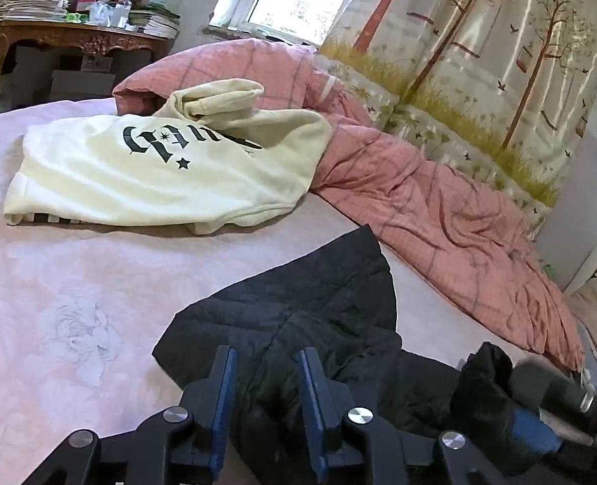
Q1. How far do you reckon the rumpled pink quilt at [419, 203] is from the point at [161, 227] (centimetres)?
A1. approx. 51.6 centimetres

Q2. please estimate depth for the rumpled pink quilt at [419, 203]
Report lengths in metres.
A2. approx. 0.636 metres

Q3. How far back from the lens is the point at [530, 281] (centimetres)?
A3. approx. 61.3 centimetres

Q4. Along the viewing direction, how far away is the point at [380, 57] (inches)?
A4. approx. 38.6 inches

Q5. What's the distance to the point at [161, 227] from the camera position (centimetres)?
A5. approx. 33.1 centimetres

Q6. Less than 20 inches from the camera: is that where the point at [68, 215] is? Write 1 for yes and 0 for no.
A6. 1

